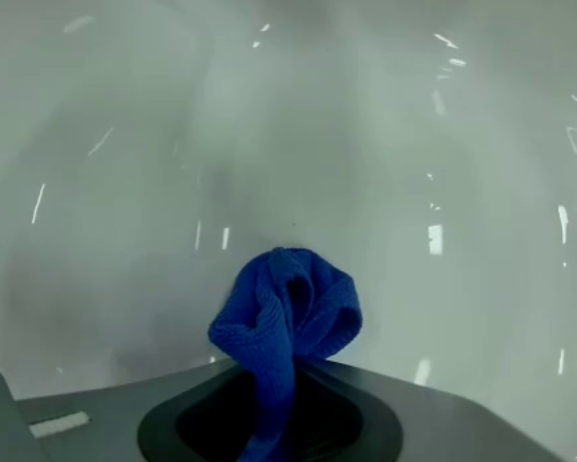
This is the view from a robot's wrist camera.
measured depth of the spot at [414, 274]: 5 inches
the tub wall located at [382, 134] depth estimate: 5 inches
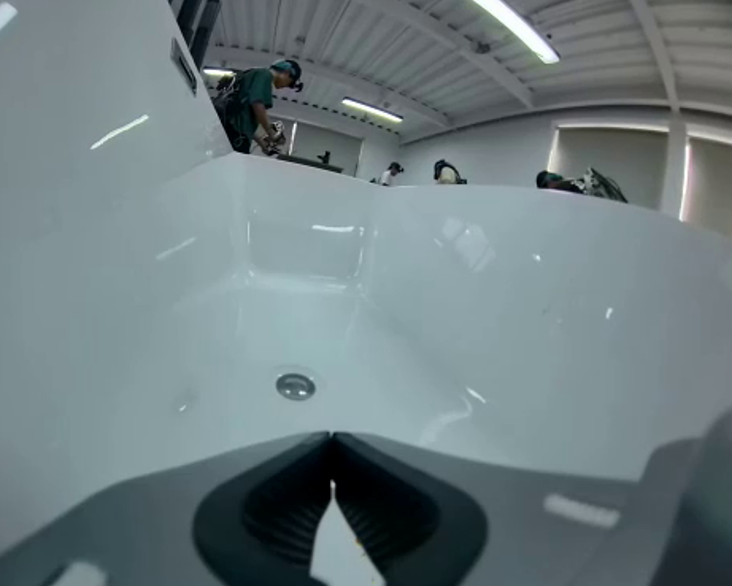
measured depth of the drain located at [292, 386]: 14 inches
the spot at [526, 386] depth estimate: 16 inches
